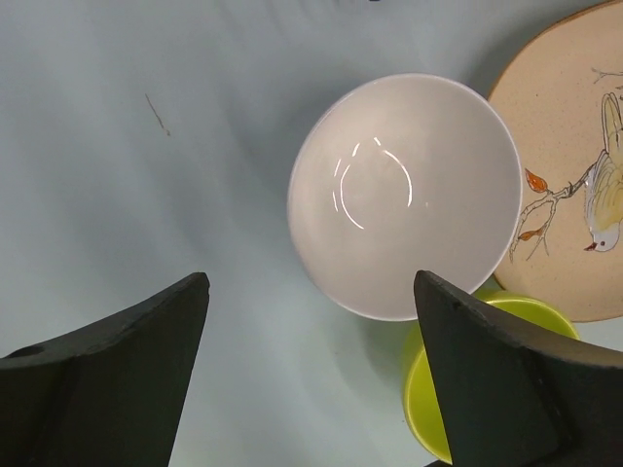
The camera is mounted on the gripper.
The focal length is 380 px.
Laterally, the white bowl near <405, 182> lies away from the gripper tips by 0.06 meters to the right.
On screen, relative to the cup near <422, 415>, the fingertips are higher.
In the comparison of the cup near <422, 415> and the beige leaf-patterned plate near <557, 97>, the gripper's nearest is the cup.
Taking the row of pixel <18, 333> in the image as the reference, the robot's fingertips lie above it.
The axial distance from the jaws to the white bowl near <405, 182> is 0.10 meters.
